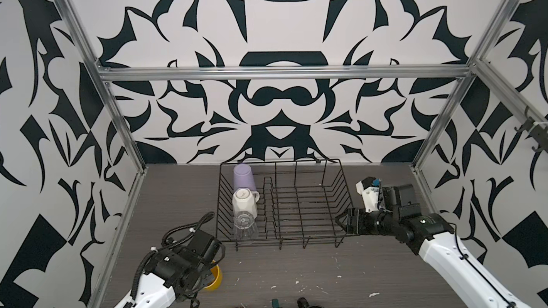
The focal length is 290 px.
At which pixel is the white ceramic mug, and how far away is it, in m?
(243, 199), 0.951 m
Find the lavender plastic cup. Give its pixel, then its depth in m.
(243, 174), 0.996 m
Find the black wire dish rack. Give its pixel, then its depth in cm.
(300, 202), 108.0 cm
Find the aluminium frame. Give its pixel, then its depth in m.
(465, 72), 0.946 m
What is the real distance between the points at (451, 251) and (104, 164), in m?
1.06
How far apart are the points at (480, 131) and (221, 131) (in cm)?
88.6
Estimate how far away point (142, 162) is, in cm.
126.7
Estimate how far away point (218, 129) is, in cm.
114.9
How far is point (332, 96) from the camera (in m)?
1.05
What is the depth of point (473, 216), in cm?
95.2
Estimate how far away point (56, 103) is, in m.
0.79
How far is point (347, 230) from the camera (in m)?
0.73
